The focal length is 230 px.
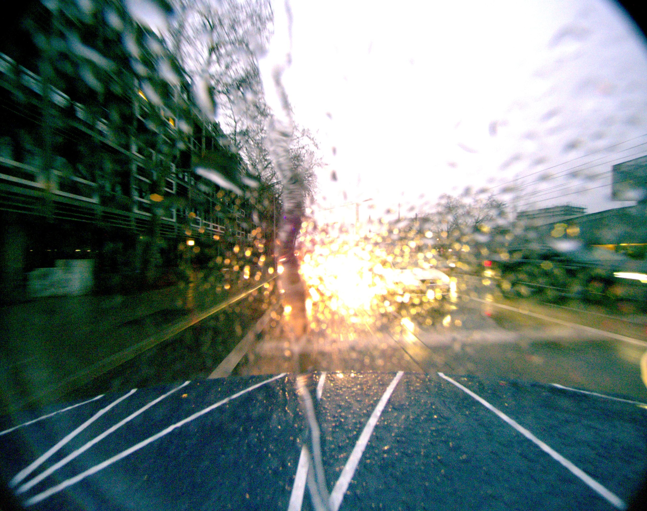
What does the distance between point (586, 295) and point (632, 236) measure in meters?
40.4

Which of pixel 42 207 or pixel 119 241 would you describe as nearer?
pixel 42 207

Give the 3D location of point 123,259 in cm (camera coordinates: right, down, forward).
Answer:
(-1877, 16, 2122)

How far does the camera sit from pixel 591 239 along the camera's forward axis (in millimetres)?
34075

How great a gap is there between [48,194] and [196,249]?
22652 mm

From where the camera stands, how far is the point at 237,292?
1064 centimetres

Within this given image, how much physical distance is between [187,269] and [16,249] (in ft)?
42.0

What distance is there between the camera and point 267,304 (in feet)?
25.8

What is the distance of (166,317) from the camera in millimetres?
5963

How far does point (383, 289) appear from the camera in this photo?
29.1 feet

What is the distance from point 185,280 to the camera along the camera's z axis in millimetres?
12266

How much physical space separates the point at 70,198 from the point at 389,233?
1227 inches

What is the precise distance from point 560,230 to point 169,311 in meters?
55.1

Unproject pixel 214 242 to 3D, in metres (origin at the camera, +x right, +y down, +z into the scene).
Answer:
(-15.76, -2.19, 32.41)

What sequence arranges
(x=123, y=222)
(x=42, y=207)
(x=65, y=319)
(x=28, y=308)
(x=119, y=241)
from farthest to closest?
(x=119, y=241), (x=123, y=222), (x=42, y=207), (x=28, y=308), (x=65, y=319)

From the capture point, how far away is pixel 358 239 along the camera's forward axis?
173 feet

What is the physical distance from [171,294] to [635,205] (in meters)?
51.1

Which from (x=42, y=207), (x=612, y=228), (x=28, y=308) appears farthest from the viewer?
(x=612, y=228)

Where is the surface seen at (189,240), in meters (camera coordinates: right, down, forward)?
(-15.07, -1.97, 25.22)

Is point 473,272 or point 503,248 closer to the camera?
point 473,272

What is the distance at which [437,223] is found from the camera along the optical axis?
68.0 meters

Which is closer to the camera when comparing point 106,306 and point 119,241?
point 106,306

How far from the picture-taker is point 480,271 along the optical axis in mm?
16784
